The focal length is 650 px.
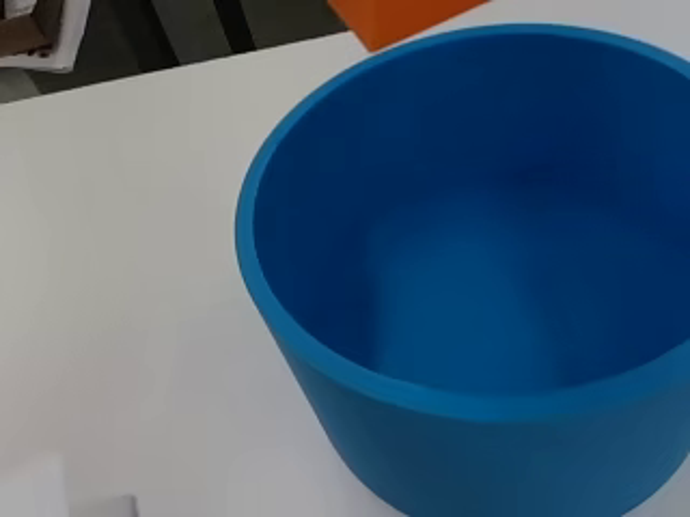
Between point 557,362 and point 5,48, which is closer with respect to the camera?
point 557,362

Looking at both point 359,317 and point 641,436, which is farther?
point 359,317

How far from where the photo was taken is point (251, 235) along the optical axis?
0.692 ft

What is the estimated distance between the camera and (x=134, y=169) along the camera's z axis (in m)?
0.405

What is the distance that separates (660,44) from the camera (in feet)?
1.247

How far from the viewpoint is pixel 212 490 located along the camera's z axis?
26.9cm

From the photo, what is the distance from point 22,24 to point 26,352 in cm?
106.4

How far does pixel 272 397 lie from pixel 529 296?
0.123m

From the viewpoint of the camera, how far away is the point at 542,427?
6.16 inches

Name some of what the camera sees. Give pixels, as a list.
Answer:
- orange block [404,20]

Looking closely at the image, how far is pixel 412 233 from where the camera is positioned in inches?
12.33

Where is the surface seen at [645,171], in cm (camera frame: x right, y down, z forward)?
(11.3, -3.3, 25.2)

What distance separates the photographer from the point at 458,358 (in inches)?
11.21

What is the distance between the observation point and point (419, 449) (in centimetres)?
18.2

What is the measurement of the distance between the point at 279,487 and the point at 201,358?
0.076m

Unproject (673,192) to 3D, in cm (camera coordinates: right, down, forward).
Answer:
(11.9, -2.4, 24.1)

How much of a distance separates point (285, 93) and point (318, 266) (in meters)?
0.184

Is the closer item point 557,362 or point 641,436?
point 641,436
